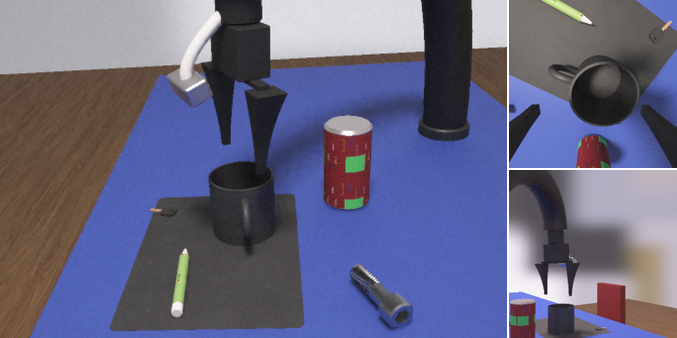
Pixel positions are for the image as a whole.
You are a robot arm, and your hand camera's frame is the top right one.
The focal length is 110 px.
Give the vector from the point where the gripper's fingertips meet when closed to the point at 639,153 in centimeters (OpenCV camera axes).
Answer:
(11.8, 15.0, 17.6)

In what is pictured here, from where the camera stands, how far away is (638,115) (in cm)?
24.5

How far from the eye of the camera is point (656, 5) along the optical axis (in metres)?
0.18

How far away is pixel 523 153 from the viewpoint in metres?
0.27

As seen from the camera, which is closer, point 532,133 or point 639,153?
point 532,133

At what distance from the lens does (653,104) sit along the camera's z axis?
0.24 m

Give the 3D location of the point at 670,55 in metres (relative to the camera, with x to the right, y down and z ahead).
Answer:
(0.140, -0.052, 0.205)

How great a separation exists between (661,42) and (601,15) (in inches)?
4.41

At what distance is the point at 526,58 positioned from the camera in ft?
0.65

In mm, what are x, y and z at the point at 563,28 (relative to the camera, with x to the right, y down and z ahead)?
(-47, -90, 186)

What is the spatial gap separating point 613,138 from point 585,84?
0.15 metres

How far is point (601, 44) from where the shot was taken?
195 millimetres

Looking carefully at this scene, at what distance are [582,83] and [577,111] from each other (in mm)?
73

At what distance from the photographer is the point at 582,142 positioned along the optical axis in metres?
0.24

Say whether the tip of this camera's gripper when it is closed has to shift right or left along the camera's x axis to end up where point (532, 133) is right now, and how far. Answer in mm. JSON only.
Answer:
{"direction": "left", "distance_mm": 129}

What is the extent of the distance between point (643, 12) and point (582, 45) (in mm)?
111

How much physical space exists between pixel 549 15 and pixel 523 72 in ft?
0.35

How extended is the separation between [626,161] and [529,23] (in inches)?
14.26

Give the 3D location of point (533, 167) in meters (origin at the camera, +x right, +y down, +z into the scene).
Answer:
(-0.146, 0.206, 0.284)

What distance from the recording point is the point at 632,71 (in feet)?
0.70

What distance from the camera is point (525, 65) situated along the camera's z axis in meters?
0.20
